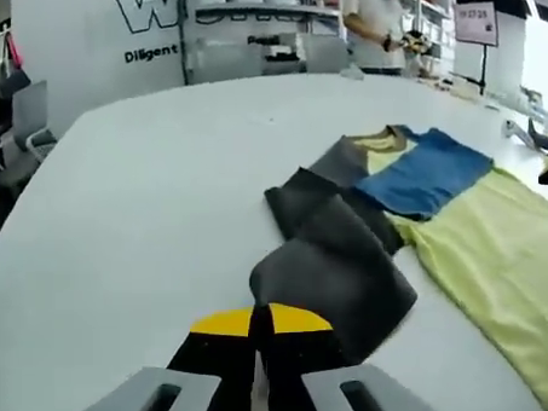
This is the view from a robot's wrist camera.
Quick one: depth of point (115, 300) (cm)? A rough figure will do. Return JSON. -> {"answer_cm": 16}
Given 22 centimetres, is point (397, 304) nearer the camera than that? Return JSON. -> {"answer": true}
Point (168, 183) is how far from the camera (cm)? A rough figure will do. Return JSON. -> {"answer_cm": 29}
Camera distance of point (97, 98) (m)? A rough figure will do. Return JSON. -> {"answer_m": 1.87}
